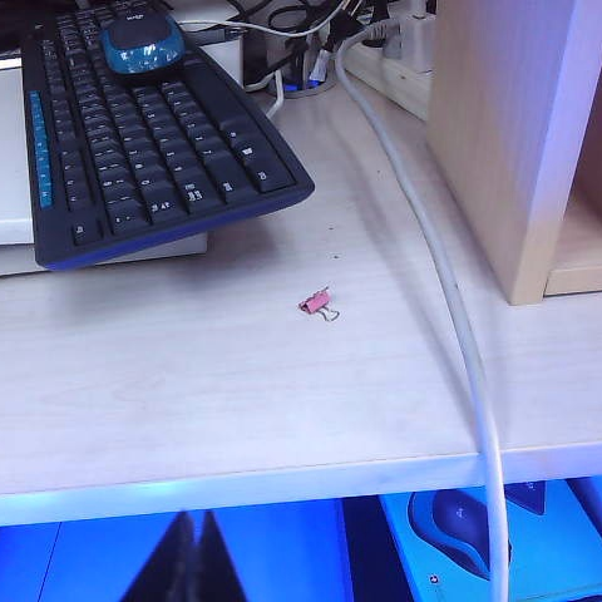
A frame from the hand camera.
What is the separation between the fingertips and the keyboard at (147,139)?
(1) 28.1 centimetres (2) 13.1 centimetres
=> (1)
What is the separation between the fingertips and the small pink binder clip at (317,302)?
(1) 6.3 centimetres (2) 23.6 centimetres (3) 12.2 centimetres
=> (2)
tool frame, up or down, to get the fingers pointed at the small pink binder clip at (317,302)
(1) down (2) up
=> (1)
